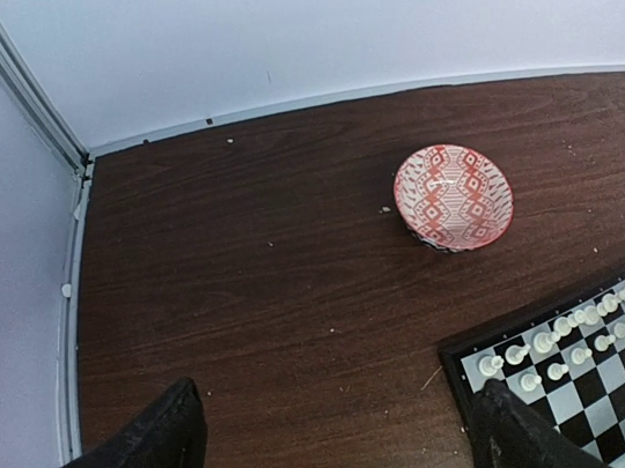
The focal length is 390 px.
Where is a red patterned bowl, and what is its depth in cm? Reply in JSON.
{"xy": [454, 195], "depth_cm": 40.8}
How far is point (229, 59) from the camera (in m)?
0.452
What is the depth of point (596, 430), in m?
0.261
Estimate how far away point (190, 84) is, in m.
0.468
